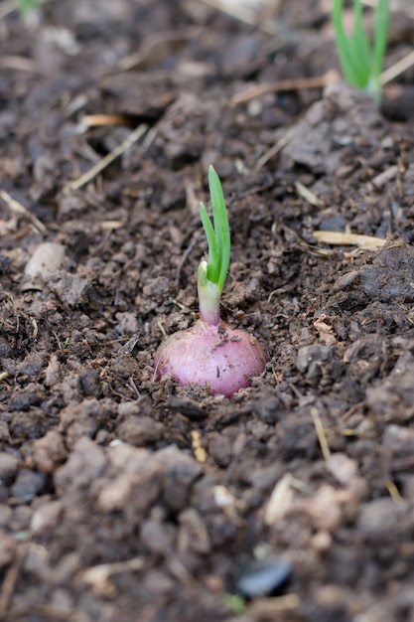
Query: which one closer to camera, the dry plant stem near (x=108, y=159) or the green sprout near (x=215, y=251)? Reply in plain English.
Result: That's the green sprout.
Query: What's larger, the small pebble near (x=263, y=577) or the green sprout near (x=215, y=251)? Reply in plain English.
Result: It'd be the green sprout.
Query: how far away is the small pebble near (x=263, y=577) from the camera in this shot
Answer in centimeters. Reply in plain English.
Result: Roughly 22.9 cm from the viewpoint.
